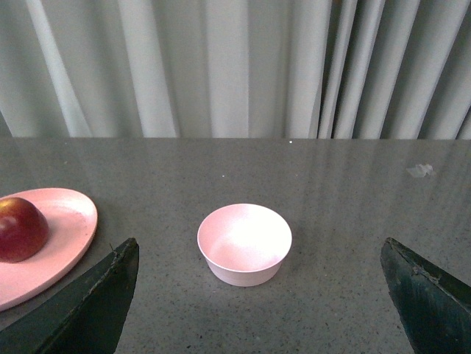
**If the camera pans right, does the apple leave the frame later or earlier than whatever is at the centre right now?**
Earlier.

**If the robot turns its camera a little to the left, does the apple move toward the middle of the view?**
Yes.

